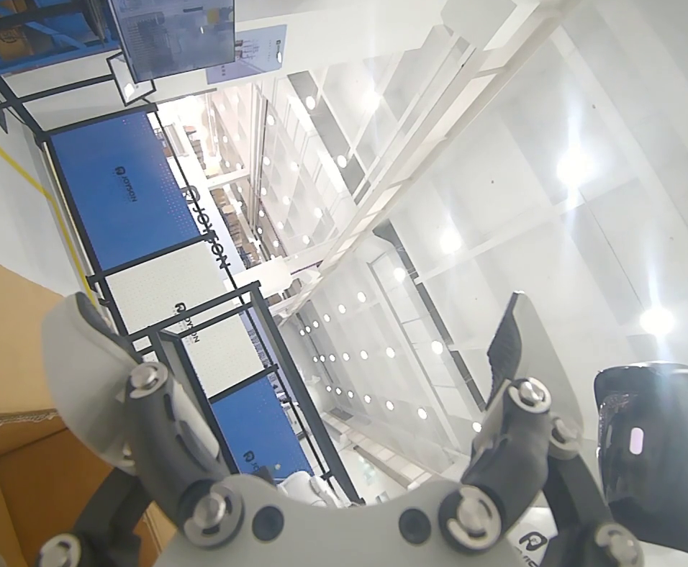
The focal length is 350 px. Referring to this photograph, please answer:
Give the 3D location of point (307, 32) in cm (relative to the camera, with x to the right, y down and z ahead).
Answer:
(-37.1, -256.0, 342.2)

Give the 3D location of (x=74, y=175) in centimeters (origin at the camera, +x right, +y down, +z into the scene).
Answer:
(-236.6, -94.4, 290.8)

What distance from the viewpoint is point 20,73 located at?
97.24 inches

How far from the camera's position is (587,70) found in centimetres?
413.9

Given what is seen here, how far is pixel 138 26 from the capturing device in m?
2.179

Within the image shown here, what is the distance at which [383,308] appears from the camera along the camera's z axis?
669.9 cm

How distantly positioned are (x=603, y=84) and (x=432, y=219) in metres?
2.848

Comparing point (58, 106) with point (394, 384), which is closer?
point (58, 106)

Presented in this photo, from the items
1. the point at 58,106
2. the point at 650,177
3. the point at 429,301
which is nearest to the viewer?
the point at 58,106

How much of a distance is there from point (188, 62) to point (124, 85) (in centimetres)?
52.2

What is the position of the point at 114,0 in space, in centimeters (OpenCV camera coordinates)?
(-139.7, -172.6, 194.8)

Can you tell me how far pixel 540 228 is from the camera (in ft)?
15.598

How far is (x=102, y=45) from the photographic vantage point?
241.9 centimetres

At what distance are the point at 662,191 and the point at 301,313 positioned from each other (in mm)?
6041

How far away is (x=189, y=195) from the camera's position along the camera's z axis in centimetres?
331.9

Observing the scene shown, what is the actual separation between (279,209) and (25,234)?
16.609 feet

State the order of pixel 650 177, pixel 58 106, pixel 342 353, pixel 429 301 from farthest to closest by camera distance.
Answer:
pixel 342 353 → pixel 429 301 → pixel 650 177 → pixel 58 106

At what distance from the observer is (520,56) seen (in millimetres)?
4481

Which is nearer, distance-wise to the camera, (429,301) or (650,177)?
(650,177)

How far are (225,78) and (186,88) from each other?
415mm

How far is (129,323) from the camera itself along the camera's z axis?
282.2 cm

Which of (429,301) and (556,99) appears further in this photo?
(429,301)

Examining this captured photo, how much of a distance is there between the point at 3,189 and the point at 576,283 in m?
5.820
